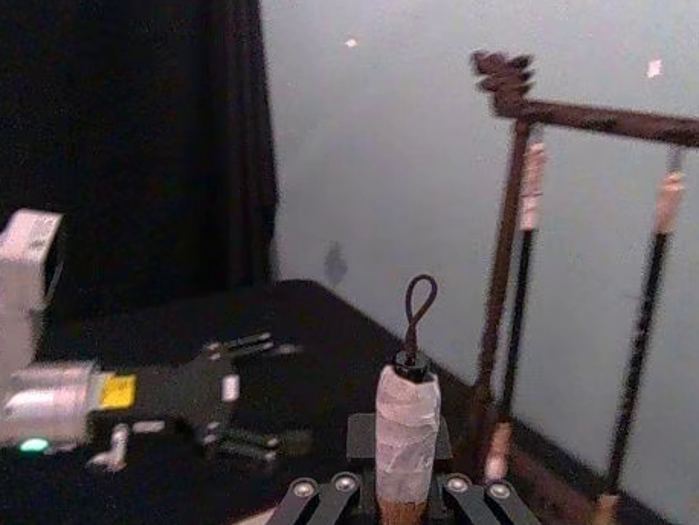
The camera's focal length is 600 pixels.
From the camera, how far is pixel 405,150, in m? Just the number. 0.720
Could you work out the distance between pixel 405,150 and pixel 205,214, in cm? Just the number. 44.9
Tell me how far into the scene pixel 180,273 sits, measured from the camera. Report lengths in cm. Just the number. 104.2
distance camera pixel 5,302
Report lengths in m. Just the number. 0.331
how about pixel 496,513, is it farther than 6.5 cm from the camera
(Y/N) Y.
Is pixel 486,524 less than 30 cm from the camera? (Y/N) Y.
